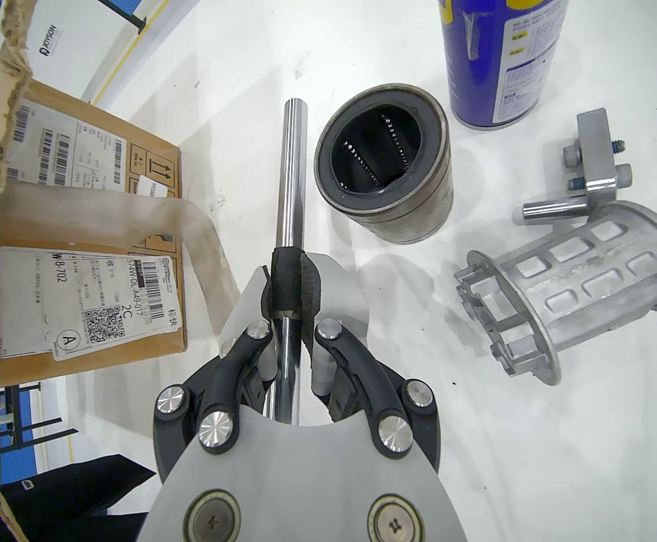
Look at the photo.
1. i need the depth for the surface at 64,74
Round it.
Around 2.4 m
2. Calculate the distance from the surface at 424,24 to the surface at 64,74. Round it.
Around 4.0 m
3. The surface at 424,24: less than 0.27 m from camera? Yes or no?
Yes
